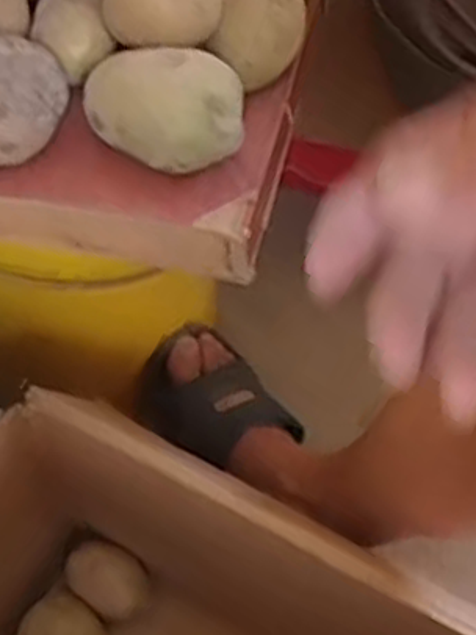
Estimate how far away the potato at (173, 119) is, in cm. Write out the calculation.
Edge pixels: (83, 111), (243, 111)
Real size ≈ 8.0 cm
Size in the image = 243 - 83 = 160 px
Focal length ≈ 990 px
Distance = focal length * real size / size in the image = 990 * 8.0 / 160 = 49.5 cm
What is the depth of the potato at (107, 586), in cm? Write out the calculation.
Edge pixels: (74, 549), (142, 609)
Real size ≈ 7.4 cm
Size in the image = sqrt((142 - 74)^2 + (609 - 549)^2) = 91 px
Distance = focal length * real size / size in the image = 990 * 7.4 / 91 = 80.5 cm
